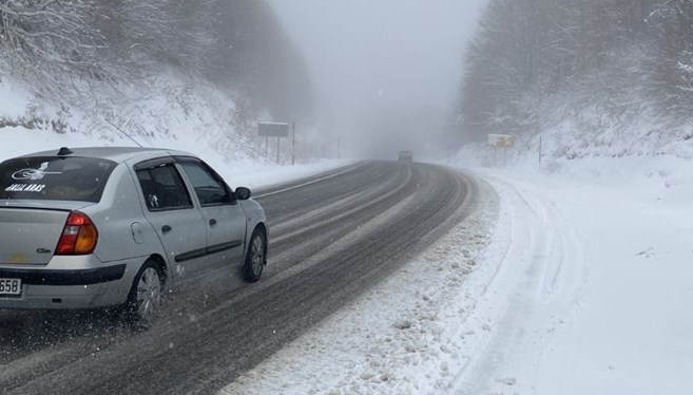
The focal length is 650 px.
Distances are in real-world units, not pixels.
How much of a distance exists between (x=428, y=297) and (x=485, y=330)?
120 cm

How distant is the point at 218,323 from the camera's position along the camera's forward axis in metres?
6.04

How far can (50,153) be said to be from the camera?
6105 mm

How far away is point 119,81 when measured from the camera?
26960 millimetres

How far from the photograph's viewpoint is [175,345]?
5.35 m

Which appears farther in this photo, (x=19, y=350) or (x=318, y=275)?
(x=318, y=275)

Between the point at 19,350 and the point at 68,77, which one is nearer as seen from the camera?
the point at 19,350

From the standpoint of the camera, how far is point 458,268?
28.8 feet

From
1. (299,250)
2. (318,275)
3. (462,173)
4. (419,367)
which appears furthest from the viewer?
(462,173)

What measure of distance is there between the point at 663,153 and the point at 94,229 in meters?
24.7

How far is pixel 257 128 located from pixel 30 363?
3065cm

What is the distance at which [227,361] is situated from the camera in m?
5.02

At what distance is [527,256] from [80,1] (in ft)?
60.9

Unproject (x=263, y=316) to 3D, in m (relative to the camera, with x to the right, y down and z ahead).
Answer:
(-0.81, 1.14, 6.32)

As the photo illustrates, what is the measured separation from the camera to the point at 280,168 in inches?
1236

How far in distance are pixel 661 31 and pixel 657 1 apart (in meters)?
1.55

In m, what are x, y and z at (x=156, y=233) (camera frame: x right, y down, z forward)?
(-1.73, 0.33, 5.87)

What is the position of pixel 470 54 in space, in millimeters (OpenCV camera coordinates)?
(13194, -15277, 68807)

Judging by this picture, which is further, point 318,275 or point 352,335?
point 318,275

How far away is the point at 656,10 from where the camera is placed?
2948cm

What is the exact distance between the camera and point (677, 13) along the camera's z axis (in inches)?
1157

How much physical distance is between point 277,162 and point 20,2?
16750 millimetres

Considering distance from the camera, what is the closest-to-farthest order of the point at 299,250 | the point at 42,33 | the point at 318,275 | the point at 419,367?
the point at 419,367 < the point at 318,275 < the point at 299,250 < the point at 42,33
